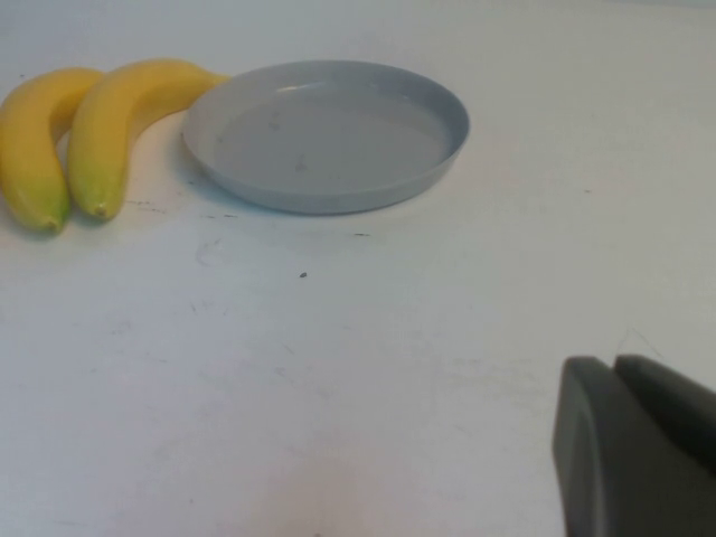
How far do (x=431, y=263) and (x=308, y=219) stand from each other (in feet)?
0.263

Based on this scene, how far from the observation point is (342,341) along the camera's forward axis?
32.5 cm

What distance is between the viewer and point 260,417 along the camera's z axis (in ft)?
0.953

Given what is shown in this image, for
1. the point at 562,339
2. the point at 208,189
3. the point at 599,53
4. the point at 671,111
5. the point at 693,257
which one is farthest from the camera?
the point at 599,53

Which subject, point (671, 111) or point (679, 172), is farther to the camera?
point (671, 111)

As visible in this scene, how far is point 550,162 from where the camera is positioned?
17.82 inches

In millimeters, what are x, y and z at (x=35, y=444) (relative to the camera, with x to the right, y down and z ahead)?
(-131, 66, 279)

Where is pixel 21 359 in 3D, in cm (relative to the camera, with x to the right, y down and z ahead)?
(-15.4, 3.5, 31.5)

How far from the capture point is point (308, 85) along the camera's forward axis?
509mm

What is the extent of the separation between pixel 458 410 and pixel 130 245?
205mm

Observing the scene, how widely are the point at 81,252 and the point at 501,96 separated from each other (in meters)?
0.329

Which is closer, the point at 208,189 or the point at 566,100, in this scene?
the point at 208,189

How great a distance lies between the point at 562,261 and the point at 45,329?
0.268m

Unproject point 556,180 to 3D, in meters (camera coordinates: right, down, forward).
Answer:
(0.128, -0.066, 0.436)

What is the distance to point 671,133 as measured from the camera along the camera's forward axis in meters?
0.483

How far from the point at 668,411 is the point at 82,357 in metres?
0.279

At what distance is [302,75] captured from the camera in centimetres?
50.8

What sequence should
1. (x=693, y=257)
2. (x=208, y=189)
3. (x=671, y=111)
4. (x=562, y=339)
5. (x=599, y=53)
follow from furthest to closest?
1. (x=599, y=53)
2. (x=671, y=111)
3. (x=208, y=189)
4. (x=693, y=257)
5. (x=562, y=339)

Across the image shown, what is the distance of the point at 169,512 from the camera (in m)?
0.256

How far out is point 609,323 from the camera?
13.23 inches

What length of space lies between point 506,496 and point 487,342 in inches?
3.23

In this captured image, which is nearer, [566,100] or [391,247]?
[391,247]

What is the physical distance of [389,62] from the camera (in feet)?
1.893
